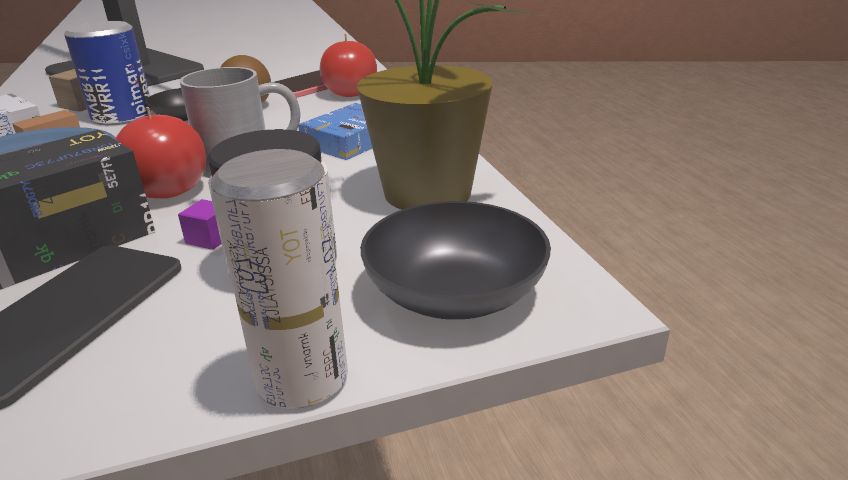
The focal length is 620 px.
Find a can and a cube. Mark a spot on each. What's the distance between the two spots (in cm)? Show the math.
Can: pixel (283, 273), depth ≈ 29.3 cm
Cube: pixel (200, 225), depth ≈ 48.4 cm
Gap in the image plane ≈ 11.1 cm
Depth gap = 48.4 - 29.3 = 19.1 cm
Distance = sqrt(gap in the image plane^2 + depth gap^2) = sqrt(11.1^2 + 19.1^2) = 22.1 cm
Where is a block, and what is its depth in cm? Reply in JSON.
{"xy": [48, 121], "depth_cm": 72.6}
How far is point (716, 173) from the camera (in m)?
2.258
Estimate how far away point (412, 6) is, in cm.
359.8
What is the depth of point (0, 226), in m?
0.437
